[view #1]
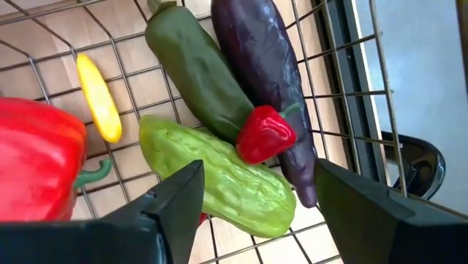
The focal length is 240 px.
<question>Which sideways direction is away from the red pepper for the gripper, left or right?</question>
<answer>Right</answer>
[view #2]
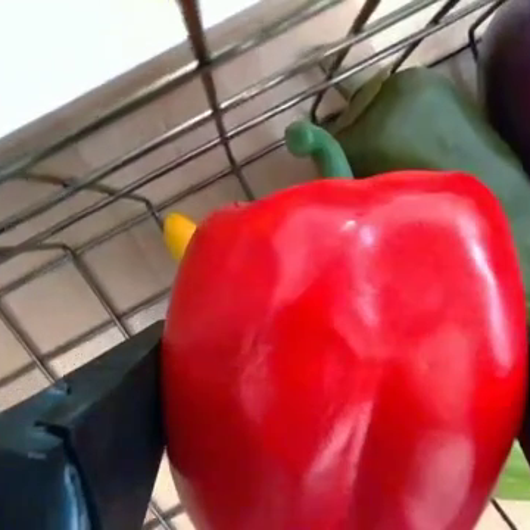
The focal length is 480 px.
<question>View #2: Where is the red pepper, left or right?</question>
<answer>Right</answer>
